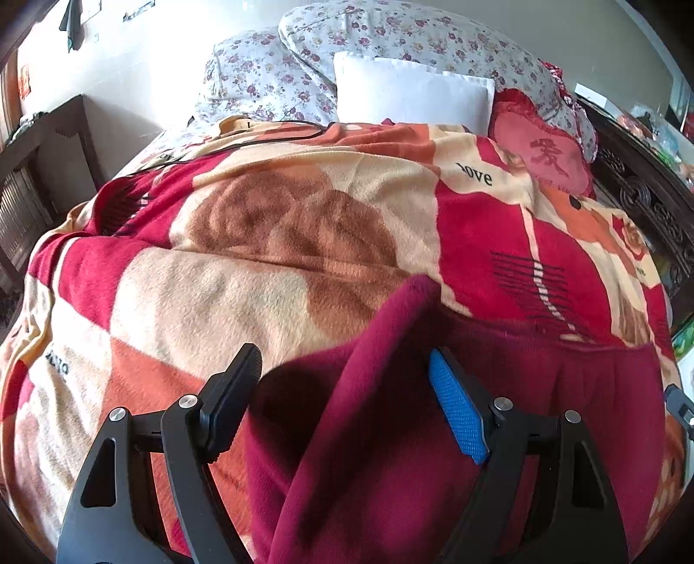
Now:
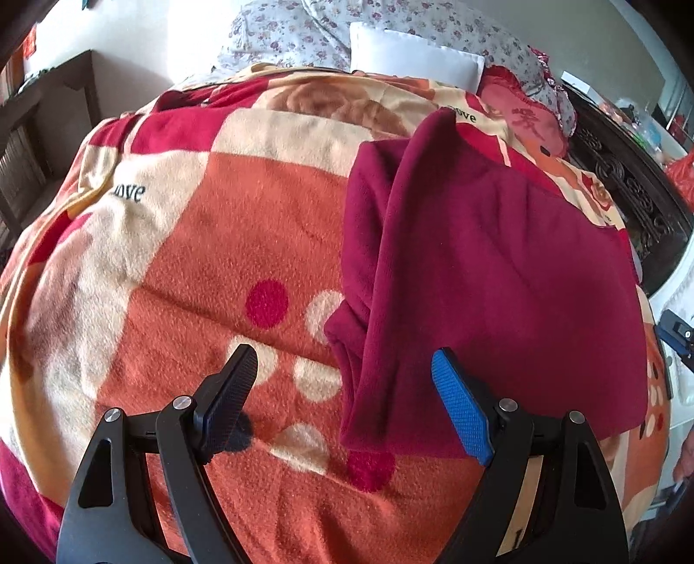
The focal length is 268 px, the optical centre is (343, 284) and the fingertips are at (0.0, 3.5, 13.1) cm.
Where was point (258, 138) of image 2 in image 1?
[148, 326]
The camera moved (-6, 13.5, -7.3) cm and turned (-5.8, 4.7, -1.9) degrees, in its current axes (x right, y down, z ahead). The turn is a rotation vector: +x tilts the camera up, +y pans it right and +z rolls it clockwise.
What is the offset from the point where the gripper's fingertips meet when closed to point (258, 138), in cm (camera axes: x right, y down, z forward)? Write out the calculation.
In image 1: (148, 326)
Lens distortion: too large to triangulate
Estimated depth ≈ 19.8 cm
Right of the camera ≈ -7.3 cm
Down from the camera ≈ -12.5 cm
From the fingertips = (right, down, depth) − fingertips = (-7.3, -12.5, 19.8) − (0.0, 3.5, 13.1) = (-7.3, -16.0, 6.7) cm
Between the fingers? no
